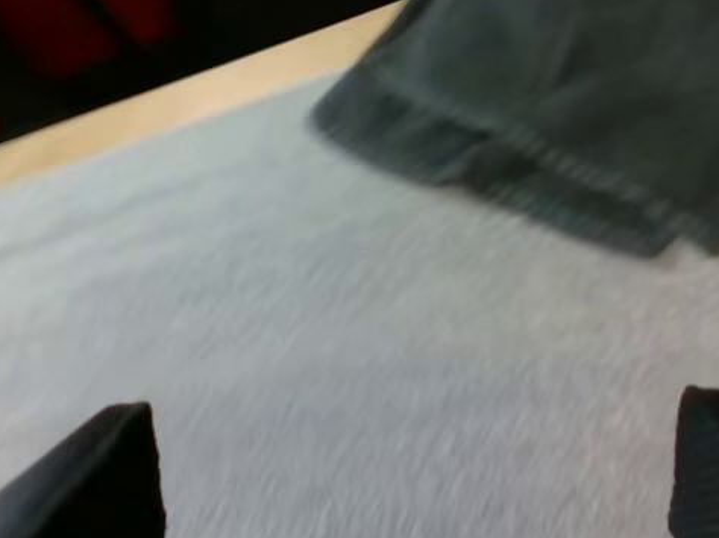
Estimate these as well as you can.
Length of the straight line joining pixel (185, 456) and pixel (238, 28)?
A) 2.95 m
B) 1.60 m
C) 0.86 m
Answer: C
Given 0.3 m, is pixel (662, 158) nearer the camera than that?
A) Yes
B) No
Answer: B
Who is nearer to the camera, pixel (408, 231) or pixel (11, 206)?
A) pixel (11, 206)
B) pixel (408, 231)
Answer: B
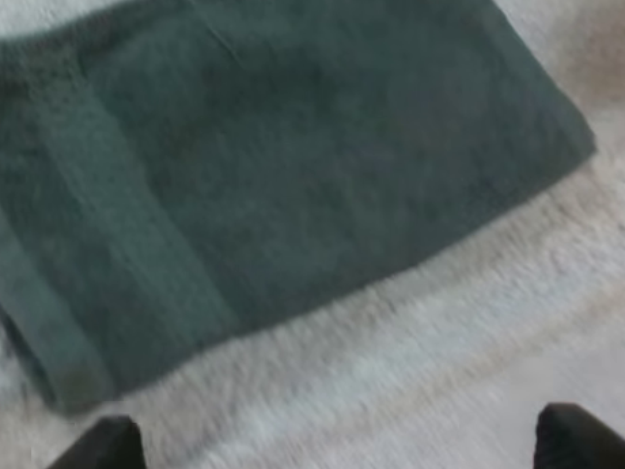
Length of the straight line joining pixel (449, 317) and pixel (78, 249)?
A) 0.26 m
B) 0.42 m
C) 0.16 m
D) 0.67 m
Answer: C
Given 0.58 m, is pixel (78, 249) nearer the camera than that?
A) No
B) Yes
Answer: B
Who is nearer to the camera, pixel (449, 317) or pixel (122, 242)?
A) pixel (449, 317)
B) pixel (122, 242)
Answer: B
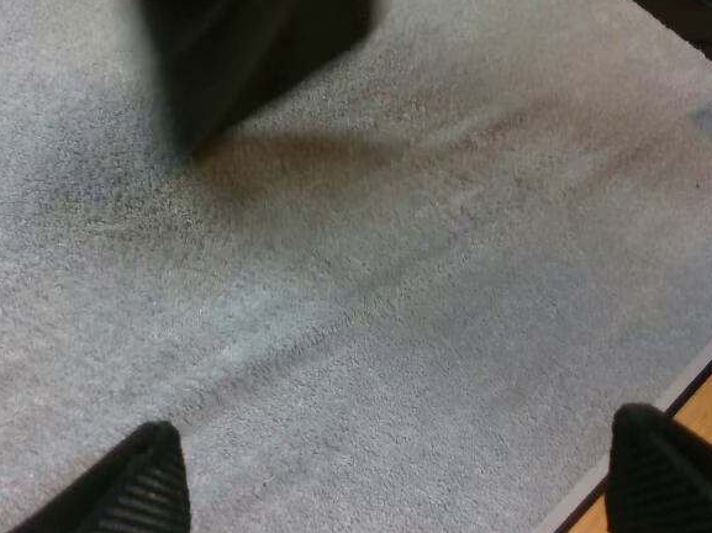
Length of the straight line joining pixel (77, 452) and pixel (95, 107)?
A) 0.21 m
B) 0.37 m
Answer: A
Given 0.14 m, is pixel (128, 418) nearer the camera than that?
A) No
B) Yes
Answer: A
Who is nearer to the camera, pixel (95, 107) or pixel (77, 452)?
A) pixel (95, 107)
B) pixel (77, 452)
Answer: B
